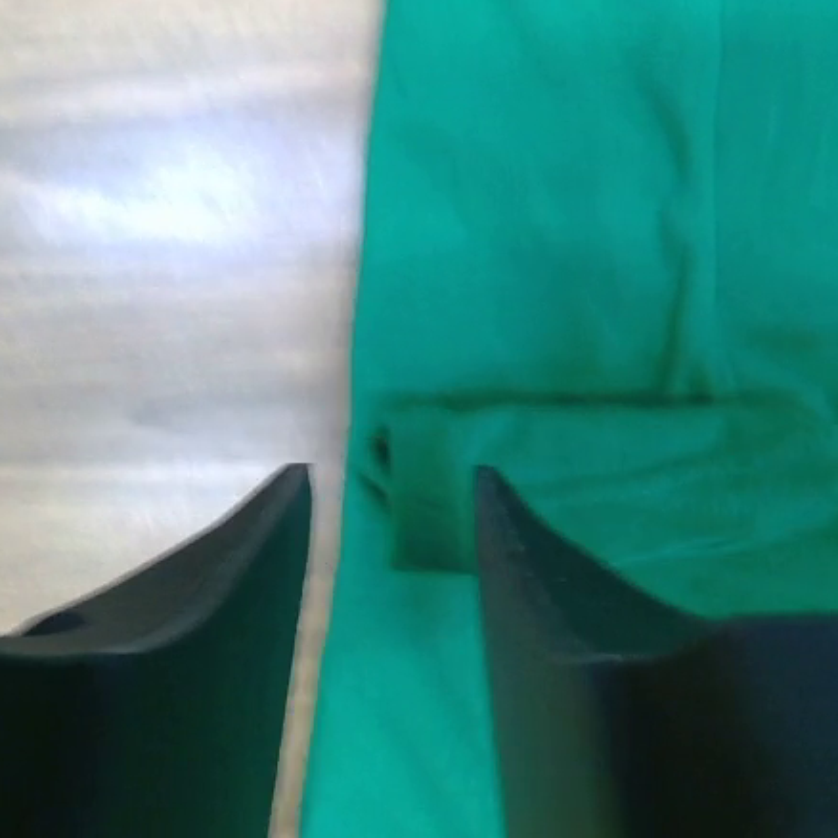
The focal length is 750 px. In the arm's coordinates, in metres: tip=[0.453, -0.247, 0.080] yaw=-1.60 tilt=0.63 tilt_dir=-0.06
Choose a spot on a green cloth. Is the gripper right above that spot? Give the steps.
Green cloth: pixel (695, 255)
Spot straight below the gripper: (394, 410)
Error right in the image: about 0.078 m
Error up in the image: about 0.040 m
Image right, in the arm's axes = (cos(yaw), sin(yaw)) = (cos(-1.60), sin(-1.60)) = (-0.029, -1.000)
Image up, in the arm's axes = (-sin(yaw), cos(yaw)) = (1.000, -0.029)
Move = error right * image right + error up * image up = 0.078 * (-0.029, -1.000) + 0.040 * (1.000, -0.029) = (0.038, -0.079) m
Goal = tip + move = (0.453, -0.247) + (0.038, -0.079) = (0.491, -0.326) m
Distance to move = sqrt(0.038^2 + (-0.079)^2) = 0.088 m
Lined up (within 0.02 m)? 0.088 >= 0.02, so no
